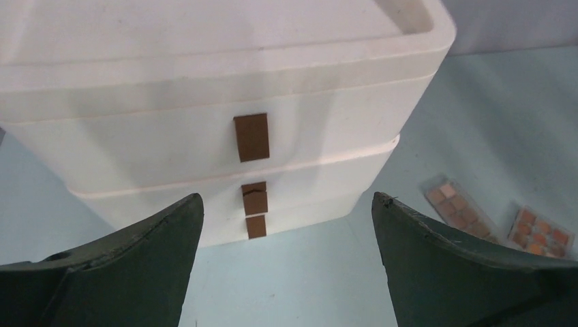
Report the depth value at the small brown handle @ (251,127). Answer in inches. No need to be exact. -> 8 inches
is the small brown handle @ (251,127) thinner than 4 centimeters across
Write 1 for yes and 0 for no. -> 1
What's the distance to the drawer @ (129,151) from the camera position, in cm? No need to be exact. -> 19 centimeters
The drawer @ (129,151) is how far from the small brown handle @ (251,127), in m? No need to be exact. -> 0.08 meters
